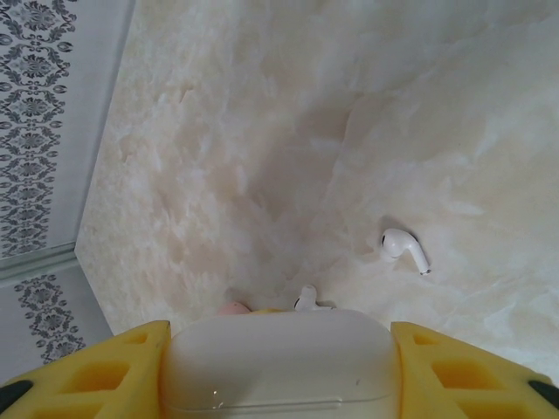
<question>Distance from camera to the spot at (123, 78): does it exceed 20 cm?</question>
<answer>Yes.</answer>
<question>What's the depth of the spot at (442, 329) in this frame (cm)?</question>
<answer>20.4 cm.</answer>
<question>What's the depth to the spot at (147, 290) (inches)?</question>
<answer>18.9 in.</answer>
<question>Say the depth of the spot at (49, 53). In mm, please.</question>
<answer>376 mm.</answer>
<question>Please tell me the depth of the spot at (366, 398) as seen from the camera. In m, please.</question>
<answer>0.069 m.</answer>
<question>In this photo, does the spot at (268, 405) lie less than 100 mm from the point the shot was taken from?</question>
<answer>Yes.</answer>
